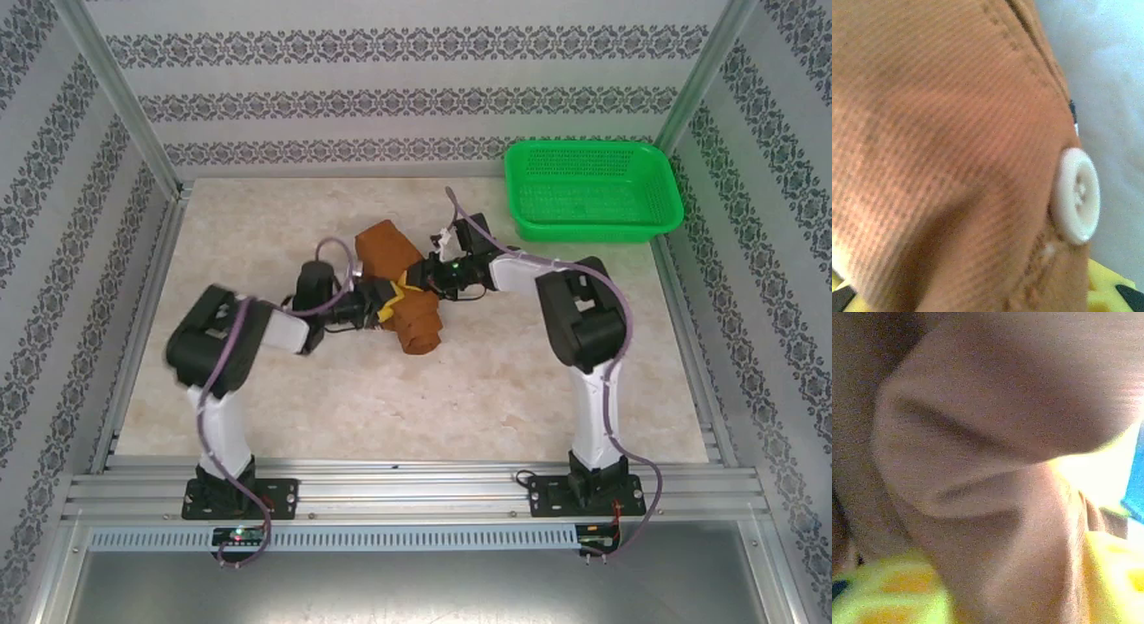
<question>How long is a straight line from the fingertips to the pants at (992,500) (centimetres)? Number only.</question>
<answer>2.8</answer>
